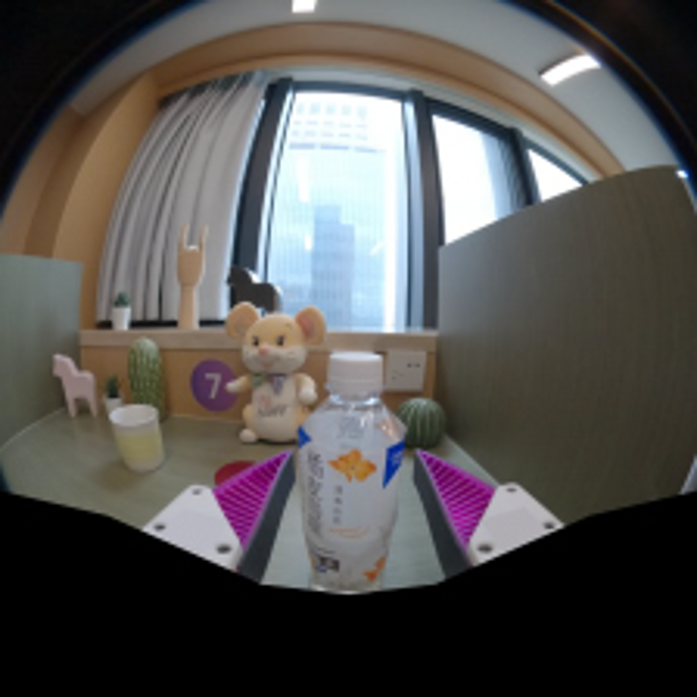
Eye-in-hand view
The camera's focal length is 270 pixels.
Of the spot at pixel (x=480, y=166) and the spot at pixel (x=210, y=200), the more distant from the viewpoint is the spot at pixel (x=480, y=166).
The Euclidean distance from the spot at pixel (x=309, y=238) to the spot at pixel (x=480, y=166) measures 112 cm.
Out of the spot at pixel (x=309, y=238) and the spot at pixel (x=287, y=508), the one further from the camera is the spot at pixel (x=309, y=238).
